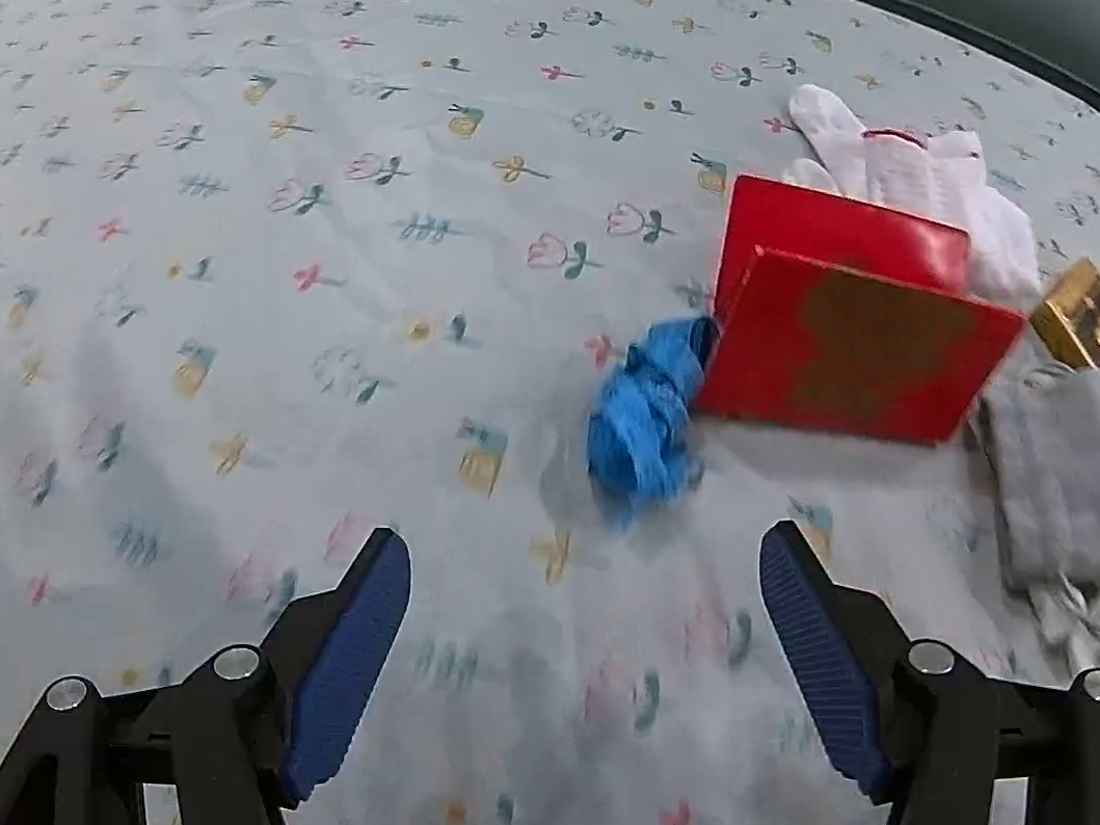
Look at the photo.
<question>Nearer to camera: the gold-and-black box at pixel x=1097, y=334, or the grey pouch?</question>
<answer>grey pouch</answer>
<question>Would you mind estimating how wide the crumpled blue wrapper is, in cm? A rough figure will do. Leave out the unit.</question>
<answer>3</answer>
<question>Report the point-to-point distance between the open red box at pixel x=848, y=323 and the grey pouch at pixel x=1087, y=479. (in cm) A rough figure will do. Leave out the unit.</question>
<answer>11</answer>
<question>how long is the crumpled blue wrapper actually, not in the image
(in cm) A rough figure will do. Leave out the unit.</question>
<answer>6</answer>
